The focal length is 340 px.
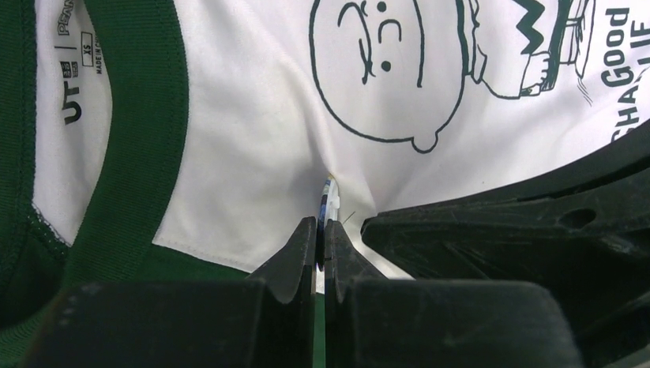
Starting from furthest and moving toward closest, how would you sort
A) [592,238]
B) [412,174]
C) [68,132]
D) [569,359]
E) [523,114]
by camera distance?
[523,114], [412,174], [68,132], [592,238], [569,359]

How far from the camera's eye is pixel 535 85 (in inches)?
8.08

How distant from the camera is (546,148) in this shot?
21.2cm

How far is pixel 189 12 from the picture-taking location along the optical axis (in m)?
0.12

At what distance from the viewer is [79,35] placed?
11.0 centimetres

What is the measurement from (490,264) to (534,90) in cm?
13.7

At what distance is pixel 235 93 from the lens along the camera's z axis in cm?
13.4

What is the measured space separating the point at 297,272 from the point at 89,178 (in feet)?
0.28

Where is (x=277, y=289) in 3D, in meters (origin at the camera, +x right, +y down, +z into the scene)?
(-0.011, 0.023, 0.075)

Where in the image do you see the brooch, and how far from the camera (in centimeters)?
[328,200], 14.6 centimeters

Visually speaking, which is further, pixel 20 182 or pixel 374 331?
pixel 20 182

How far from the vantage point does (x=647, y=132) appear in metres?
0.11

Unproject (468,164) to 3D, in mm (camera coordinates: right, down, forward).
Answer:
(82, -11, 194)

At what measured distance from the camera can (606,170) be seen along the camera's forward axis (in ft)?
0.35

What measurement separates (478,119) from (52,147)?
7.70 inches

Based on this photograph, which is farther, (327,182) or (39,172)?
(327,182)

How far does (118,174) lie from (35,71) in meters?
0.04

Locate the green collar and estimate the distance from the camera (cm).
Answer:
(136, 114), 11.9 cm

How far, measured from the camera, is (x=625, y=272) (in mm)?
96
